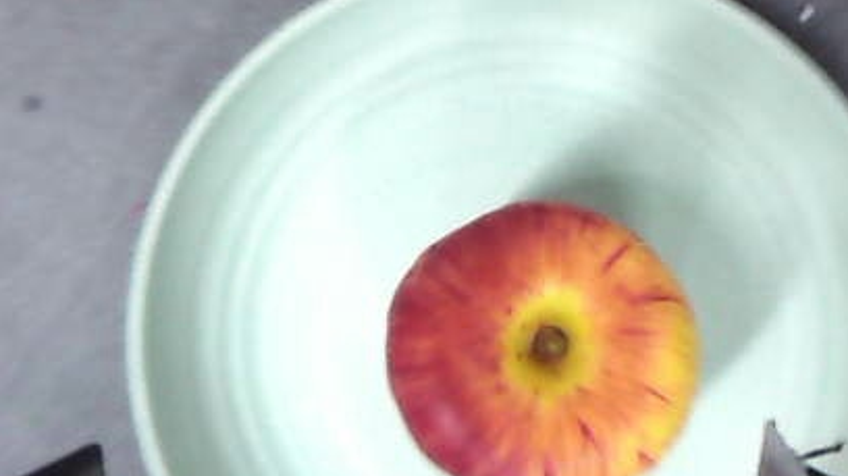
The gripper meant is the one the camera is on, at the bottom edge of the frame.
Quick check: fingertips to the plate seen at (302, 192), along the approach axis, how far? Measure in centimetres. 13.4 centimetres
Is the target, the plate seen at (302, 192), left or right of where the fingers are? Left
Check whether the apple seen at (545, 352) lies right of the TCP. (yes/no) Yes
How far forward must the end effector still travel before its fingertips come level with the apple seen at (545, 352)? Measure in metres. 0.060 metres
